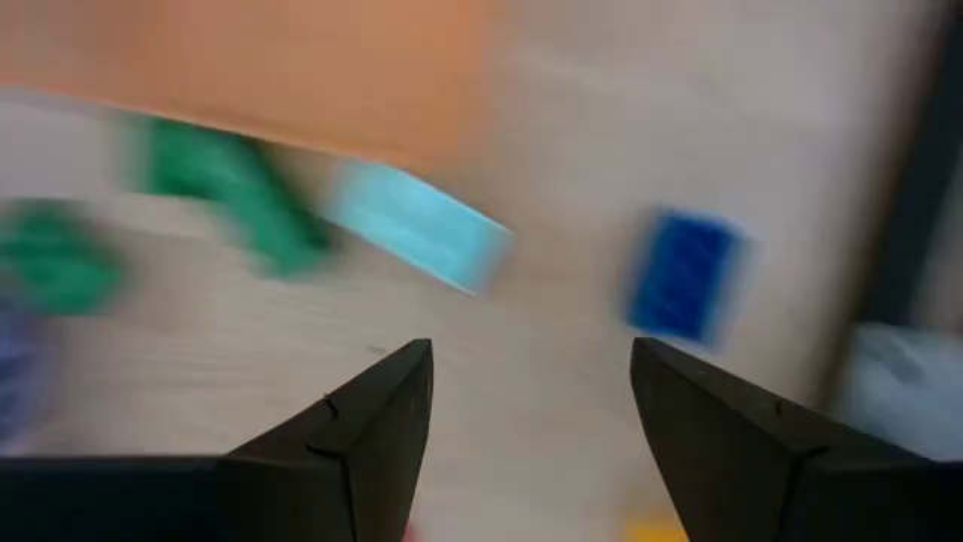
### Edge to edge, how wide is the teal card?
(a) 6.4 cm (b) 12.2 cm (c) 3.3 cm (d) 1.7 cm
(c)

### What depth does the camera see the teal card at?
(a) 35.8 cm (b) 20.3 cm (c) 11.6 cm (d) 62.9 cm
(b)

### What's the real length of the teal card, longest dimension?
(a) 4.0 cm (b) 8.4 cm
(b)

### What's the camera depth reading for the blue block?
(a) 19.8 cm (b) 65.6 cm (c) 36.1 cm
(a)

